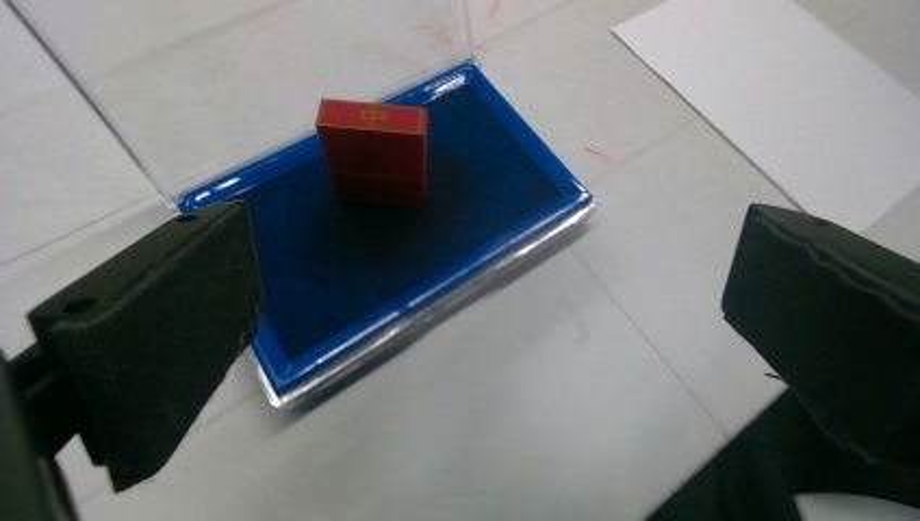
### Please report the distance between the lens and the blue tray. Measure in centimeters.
16.6

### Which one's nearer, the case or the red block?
red block

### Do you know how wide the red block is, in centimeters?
3.1

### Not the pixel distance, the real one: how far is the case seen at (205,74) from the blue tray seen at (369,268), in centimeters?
13.0

